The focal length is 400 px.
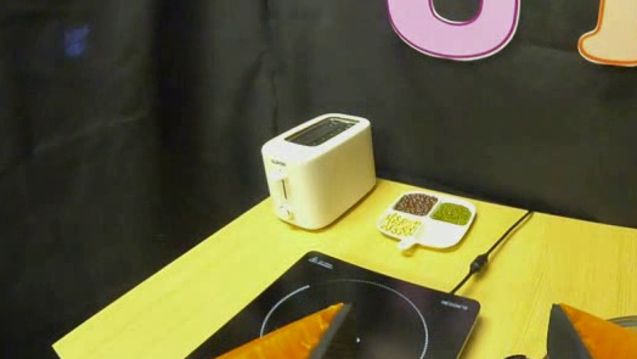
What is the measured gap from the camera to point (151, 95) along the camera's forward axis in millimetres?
730

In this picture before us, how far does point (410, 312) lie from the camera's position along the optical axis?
422mm

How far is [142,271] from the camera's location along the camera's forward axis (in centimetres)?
81.5

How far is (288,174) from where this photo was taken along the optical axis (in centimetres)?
61.6

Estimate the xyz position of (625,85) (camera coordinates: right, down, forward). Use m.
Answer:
(0.421, -0.148, 0.401)

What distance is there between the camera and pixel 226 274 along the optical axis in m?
0.595

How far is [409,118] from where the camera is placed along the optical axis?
27.29 inches

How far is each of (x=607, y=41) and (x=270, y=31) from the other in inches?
27.09

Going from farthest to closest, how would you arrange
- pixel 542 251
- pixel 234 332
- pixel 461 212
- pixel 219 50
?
pixel 219 50 → pixel 461 212 → pixel 542 251 → pixel 234 332

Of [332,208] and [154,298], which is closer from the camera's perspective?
[154,298]

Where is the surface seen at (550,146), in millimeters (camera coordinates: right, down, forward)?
(365, -56, 534)

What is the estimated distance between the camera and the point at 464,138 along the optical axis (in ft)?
2.075

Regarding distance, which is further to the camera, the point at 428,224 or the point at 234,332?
the point at 428,224

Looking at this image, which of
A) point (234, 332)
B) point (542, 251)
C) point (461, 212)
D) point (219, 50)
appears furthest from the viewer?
point (219, 50)

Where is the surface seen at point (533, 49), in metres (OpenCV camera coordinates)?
(0.305, -0.219, 0.474)

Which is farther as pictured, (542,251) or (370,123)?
(370,123)

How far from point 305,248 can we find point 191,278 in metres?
0.202

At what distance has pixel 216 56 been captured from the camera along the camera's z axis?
0.791 meters

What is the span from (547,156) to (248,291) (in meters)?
0.530

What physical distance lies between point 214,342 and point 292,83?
625 mm

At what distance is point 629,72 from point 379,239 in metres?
0.492

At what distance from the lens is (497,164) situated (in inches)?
24.20

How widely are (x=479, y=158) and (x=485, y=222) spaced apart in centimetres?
12.9
